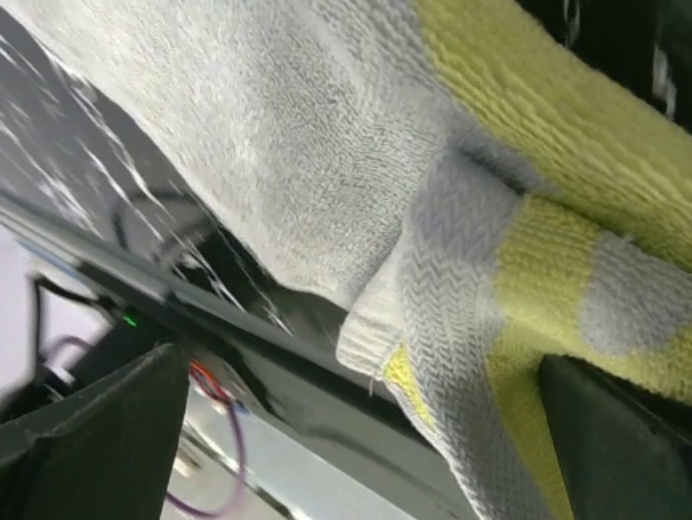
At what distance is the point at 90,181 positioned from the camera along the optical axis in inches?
12.43

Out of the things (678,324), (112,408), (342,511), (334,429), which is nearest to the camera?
(678,324)

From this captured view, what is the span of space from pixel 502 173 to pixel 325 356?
0.613ft

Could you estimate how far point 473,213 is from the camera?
104 mm

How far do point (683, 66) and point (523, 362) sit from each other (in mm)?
58

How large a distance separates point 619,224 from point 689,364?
0.02m

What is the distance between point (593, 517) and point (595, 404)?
2.1 centimetres

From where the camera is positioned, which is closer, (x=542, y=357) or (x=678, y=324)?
(x=678, y=324)

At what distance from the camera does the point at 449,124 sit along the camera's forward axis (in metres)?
0.10

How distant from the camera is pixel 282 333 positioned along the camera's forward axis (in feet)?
0.96

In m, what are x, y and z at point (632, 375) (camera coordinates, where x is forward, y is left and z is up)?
(0.094, -0.044, -0.018)

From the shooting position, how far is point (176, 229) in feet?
0.92

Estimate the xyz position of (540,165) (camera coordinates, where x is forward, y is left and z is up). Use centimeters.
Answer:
(9.7, -3.1, 1.5)

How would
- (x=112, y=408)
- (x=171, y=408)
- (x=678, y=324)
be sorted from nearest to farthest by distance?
(x=678, y=324) < (x=112, y=408) < (x=171, y=408)

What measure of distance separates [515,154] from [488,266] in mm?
19

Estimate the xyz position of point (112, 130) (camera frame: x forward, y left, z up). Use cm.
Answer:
(24.2, 8.8, 4.9)

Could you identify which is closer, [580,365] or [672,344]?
[672,344]

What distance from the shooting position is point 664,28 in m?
0.08

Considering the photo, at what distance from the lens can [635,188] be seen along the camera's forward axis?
0.09 meters

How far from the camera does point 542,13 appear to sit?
90 millimetres

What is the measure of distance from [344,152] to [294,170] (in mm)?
18

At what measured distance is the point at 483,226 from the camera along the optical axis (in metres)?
0.10

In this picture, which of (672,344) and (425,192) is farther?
(425,192)
